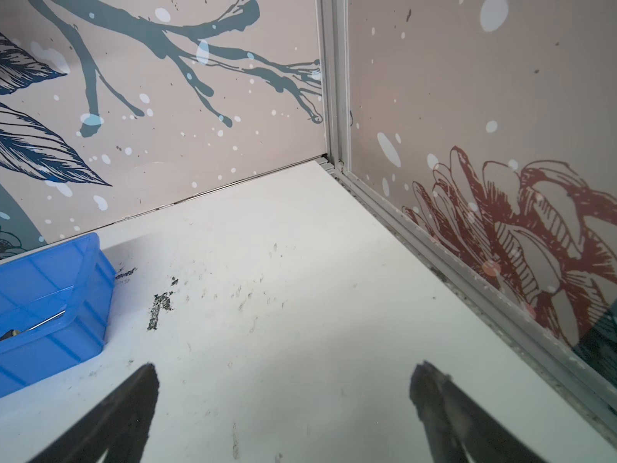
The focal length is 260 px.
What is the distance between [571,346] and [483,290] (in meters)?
0.078

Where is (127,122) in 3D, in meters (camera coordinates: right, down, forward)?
(-0.298, -0.168, 0.399)

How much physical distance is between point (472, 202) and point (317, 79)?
0.332 meters

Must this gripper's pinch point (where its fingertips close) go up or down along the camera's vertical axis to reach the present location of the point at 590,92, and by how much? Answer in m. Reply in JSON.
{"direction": "up", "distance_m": 0.135}

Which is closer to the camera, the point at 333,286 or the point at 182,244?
the point at 333,286

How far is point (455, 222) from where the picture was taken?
33.6 cm

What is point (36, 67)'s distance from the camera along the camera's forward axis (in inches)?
12.88

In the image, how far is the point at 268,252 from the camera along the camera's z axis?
1.078ft

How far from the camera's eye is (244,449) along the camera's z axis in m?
0.181

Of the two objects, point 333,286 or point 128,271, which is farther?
point 128,271

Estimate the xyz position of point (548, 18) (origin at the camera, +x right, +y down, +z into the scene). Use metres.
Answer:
(0.166, -0.139, 0.193)

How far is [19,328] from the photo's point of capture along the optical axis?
10.55 inches

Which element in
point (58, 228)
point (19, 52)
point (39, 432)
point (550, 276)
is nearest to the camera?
point (39, 432)

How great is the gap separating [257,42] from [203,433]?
48.4 cm

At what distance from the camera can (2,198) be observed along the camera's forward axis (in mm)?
380

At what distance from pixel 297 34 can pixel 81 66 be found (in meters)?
0.332

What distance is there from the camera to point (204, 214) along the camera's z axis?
408 millimetres

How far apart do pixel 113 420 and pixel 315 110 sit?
51.6 cm

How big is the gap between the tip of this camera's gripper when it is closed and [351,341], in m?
0.152

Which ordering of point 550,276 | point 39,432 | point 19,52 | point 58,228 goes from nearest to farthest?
point 39,432 → point 550,276 → point 19,52 → point 58,228

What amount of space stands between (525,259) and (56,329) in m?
0.429

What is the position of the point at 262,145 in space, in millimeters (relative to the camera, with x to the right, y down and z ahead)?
(-92, -157, 499)

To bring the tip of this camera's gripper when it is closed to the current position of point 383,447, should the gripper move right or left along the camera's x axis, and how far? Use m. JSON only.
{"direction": "right", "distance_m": 0.058}

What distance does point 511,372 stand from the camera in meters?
0.207

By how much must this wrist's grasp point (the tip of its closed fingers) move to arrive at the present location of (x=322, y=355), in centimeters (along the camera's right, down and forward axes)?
(2.0, 5.0, 13.1)

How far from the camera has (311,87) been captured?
47.8 centimetres

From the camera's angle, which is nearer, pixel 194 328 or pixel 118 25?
pixel 194 328
